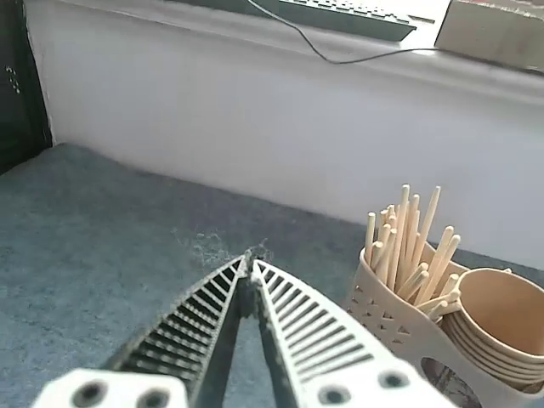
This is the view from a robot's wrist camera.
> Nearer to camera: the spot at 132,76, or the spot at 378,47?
The spot at 378,47, I think.
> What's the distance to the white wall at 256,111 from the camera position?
It's about 54.4 cm away.
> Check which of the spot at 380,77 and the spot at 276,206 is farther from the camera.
The spot at 276,206 sits farther back.
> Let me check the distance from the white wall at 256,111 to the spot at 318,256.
Looks like 22.0 cm.
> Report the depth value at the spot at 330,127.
Estimated at 52.7 cm.
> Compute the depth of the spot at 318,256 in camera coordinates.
51.4 cm from the camera.
